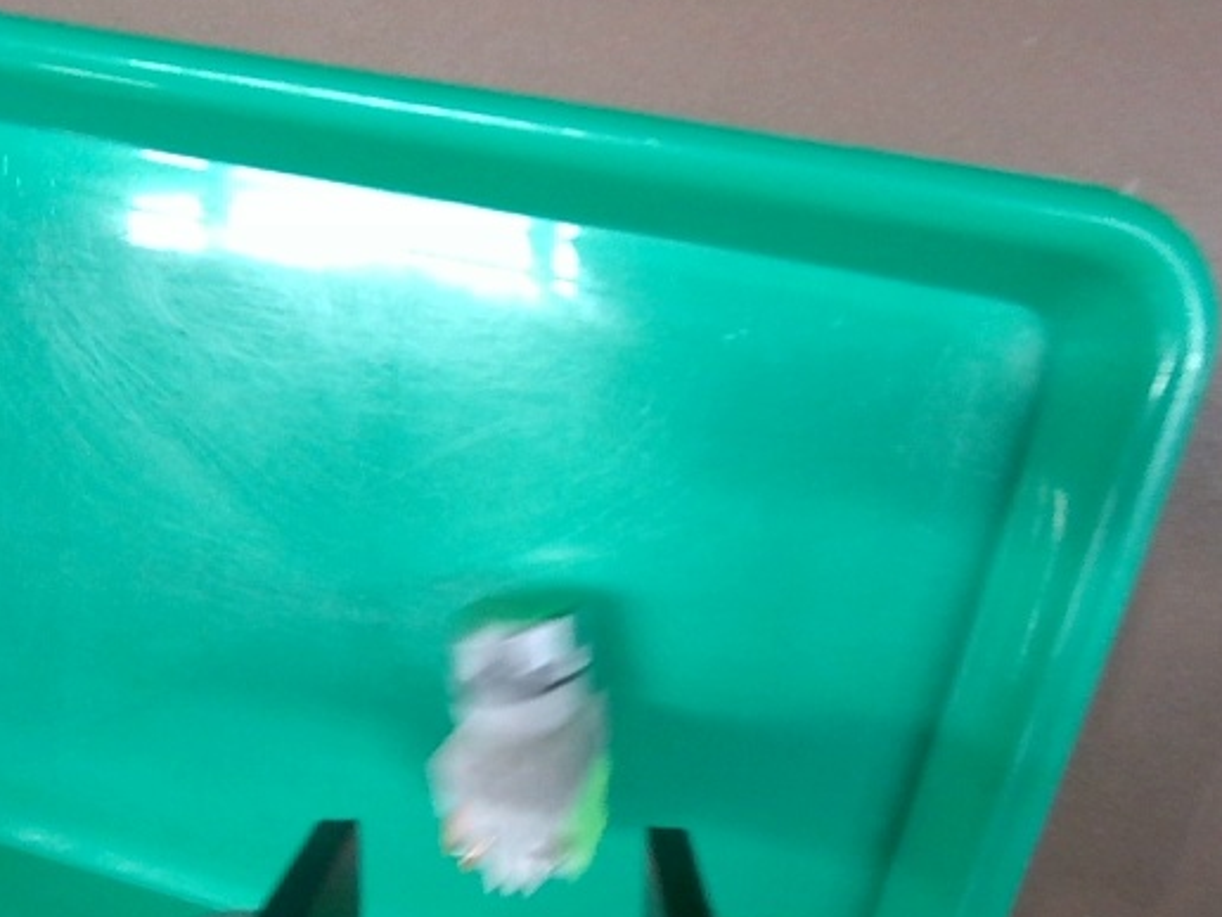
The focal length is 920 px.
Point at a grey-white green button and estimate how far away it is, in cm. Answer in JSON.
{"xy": [529, 757], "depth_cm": 21.7}
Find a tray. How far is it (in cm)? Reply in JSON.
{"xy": [76, 366], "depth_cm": 24.3}
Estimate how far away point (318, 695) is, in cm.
25.4
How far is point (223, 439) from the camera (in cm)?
24.0
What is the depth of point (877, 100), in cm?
19.5
